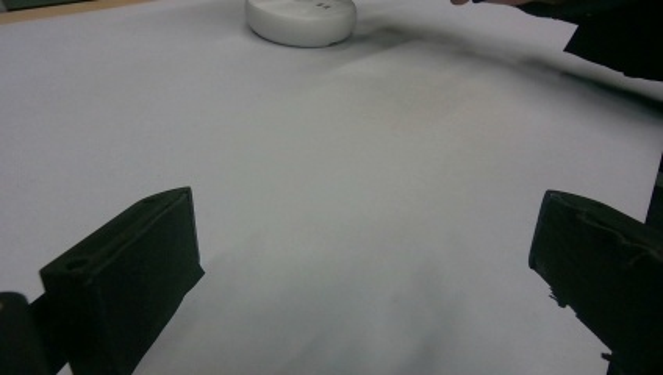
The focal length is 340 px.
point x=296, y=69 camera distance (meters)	0.307
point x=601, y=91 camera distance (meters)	0.339
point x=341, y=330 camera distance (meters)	0.142
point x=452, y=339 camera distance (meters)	0.143
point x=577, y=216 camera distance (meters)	0.074
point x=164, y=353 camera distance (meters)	0.128
